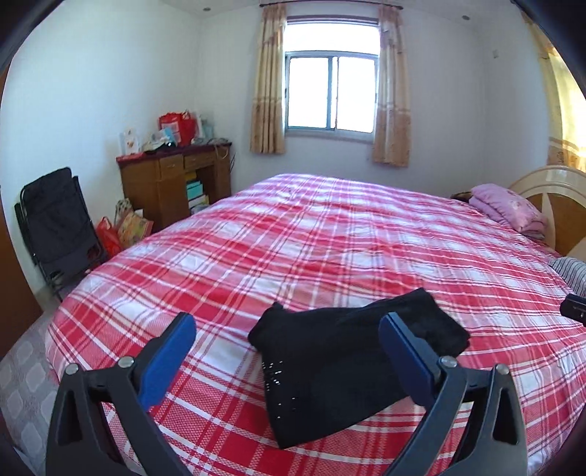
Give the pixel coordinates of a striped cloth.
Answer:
(571,271)

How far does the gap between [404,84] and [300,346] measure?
2.206 meters

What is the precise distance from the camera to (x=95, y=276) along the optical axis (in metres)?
0.315

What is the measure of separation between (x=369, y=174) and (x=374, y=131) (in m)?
0.417

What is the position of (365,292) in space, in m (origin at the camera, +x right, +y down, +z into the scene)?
(0.134, 0.073, 0.358)

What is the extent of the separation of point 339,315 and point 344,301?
0.075m

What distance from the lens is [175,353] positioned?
0.277 feet

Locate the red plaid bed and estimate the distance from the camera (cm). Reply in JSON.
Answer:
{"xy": [330, 238], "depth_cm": 54.1}

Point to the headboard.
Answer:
(553, 190)

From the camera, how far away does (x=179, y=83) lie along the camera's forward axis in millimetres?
1654

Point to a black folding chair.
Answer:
(55, 227)

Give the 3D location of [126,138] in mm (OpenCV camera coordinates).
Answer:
(-1258, -881, 1279)

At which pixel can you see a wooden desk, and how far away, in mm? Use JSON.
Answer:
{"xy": [172, 179], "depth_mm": 1496}

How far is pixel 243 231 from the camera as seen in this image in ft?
1.686

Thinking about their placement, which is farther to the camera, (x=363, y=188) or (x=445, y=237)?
(x=363, y=188)

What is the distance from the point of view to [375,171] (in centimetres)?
189.3

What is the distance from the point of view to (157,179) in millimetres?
1365

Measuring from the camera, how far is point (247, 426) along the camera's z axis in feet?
0.538

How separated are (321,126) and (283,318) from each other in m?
2.126

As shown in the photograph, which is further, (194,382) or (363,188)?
(363,188)

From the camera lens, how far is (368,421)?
0.167m

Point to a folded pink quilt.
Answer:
[509,211]

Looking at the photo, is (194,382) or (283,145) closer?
(194,382)
